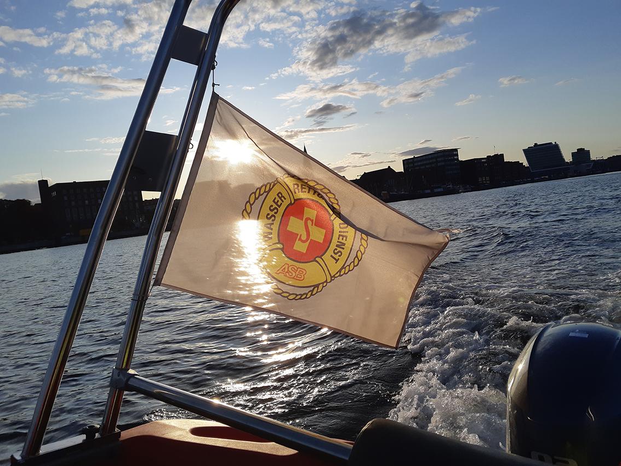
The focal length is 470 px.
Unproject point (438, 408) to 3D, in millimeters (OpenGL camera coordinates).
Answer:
(1288, -1766, -4692)

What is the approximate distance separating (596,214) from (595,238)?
9.16 m

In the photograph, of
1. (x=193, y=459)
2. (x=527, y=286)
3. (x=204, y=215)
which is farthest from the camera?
(x=527, y=286)

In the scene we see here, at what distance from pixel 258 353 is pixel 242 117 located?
5857 mm

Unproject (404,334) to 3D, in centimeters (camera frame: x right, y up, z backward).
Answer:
(155, -167, -765)

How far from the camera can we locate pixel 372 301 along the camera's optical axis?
9.04 feet

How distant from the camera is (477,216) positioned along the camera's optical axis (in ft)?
107

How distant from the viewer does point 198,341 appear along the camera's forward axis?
908 cm

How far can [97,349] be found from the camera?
31.0 ft

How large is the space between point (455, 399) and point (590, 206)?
28256 millimetres

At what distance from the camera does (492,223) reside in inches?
986

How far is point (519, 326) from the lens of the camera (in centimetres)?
682

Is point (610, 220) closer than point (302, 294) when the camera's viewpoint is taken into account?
No

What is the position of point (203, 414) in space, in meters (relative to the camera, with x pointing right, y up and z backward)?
(-0.40, -0.68, -1.74)

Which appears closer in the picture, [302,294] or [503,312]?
[302,294]

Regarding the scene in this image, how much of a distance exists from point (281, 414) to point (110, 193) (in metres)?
4.06

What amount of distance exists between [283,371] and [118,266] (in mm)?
28570

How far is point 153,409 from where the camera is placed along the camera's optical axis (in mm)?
5807

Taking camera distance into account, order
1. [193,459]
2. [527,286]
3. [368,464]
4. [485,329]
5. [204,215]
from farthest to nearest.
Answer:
[527,286] > [485,329] > [204,215] > [193,459] > [368,464]

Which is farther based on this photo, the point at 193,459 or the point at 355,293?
the point at 355,293

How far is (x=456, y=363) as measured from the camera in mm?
5876

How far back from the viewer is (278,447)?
79.1 inches

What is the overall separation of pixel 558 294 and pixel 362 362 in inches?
173
